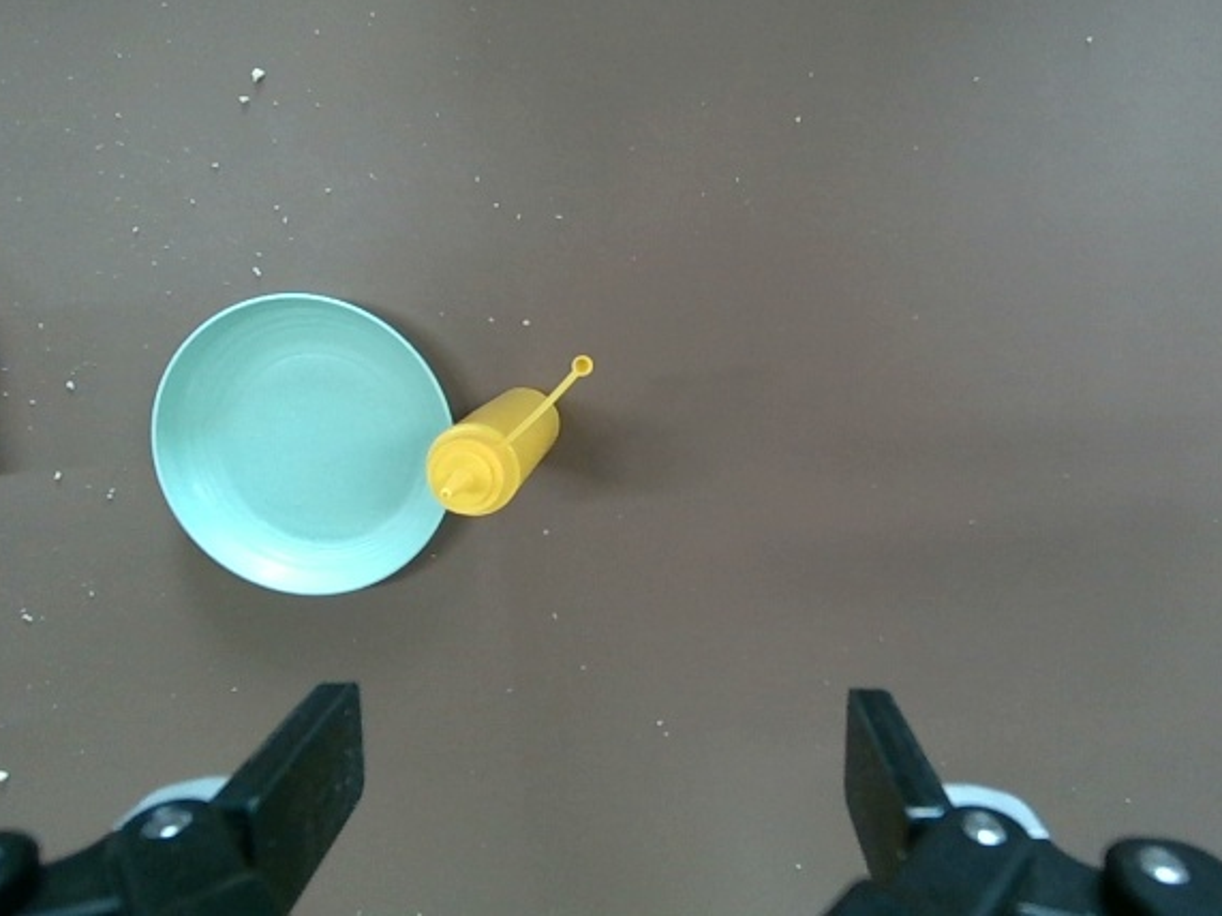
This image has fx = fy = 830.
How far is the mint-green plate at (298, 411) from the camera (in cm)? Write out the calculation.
True span ≈ 19.6 cm
Opposite edges: (289, 591), (310, 296)
Apparent span = sqrt((310 - 289)^2 + (591 - 296)^2) = 296 px
Distance from the camera = focal length * true span / apparent span = 830 * 19.6 / 296 = 55.0 cm
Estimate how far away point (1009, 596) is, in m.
0.57
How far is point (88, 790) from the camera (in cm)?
60.0
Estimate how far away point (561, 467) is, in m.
0.56
